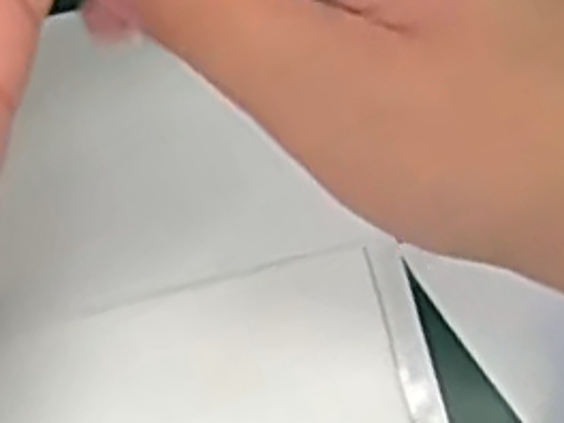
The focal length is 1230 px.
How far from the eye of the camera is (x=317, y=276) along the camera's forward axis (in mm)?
343

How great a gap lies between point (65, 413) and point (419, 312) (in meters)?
0.101

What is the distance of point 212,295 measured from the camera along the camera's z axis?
343 mm

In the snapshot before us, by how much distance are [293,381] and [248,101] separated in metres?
0.124

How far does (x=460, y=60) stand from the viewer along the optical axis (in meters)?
0.231

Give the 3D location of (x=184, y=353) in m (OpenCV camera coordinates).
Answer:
(-0.027, 0.039, 0.343)

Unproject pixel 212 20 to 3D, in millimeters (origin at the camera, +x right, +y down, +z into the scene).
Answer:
(-13, -37, 238)

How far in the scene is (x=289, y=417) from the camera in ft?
1.122

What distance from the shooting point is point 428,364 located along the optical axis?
343mm

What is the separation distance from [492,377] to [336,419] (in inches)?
1.75

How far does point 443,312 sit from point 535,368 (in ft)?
0.094

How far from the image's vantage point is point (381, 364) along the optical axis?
0.342 meters

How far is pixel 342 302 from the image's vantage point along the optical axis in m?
0.343

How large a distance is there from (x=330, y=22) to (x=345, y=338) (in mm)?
128

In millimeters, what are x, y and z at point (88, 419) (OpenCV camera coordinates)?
(-53, 57, 338)

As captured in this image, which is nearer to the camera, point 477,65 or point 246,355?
point 477,65

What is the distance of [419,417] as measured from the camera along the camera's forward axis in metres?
0.340

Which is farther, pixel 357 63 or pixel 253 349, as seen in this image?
pixel 253 349

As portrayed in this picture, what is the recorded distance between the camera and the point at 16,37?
231 mm

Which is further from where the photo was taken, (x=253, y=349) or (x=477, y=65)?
(x=253, y=349)
